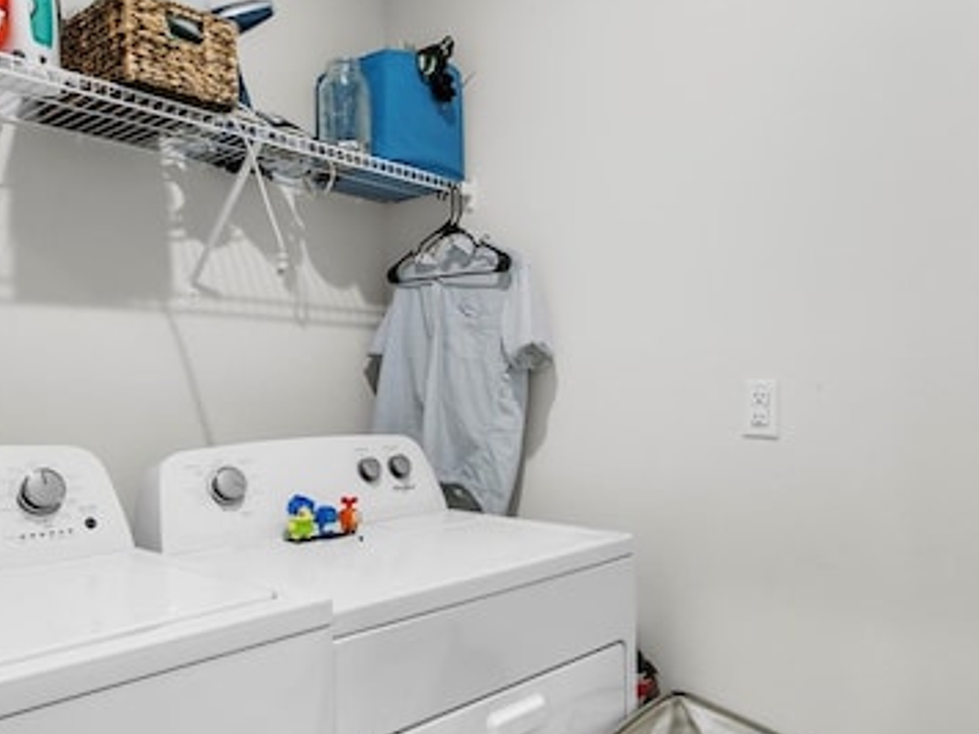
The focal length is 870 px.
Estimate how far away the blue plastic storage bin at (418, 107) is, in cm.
204.5
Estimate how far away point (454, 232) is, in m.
2.161
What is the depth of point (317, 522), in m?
1.638
